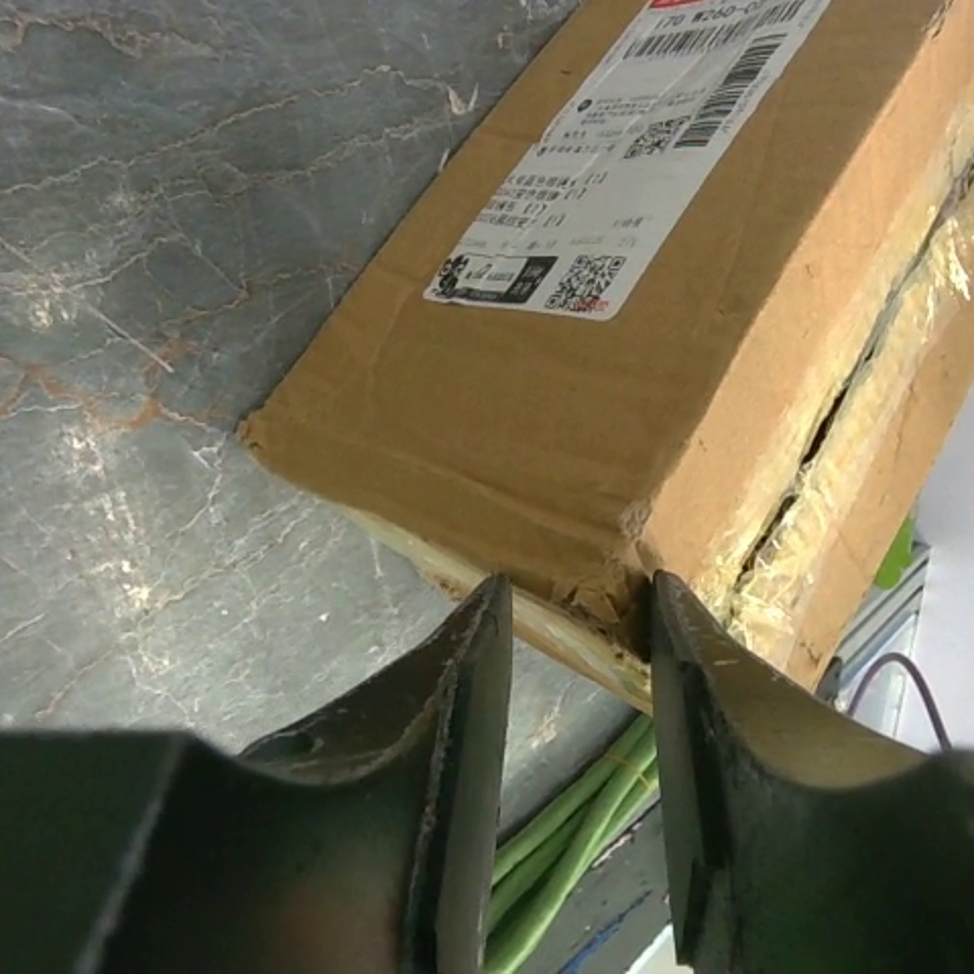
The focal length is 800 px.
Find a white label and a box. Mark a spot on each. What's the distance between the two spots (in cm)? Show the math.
White label: pixel (566, 236), depth ≈ 19.3 cm
Box: pixel (674, 328), depth ≈ 15.8 cm
Offset across the image ≈ 3.7 cm
Depth offset = 19.3 - 15.8 = 3.5 cm
Distance = √(offset across the image² + depth offset²) = √(3.7² + 3.5²) = 5.1 cm
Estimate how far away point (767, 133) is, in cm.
17.6
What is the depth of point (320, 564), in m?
0.25
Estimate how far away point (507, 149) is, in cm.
23.1
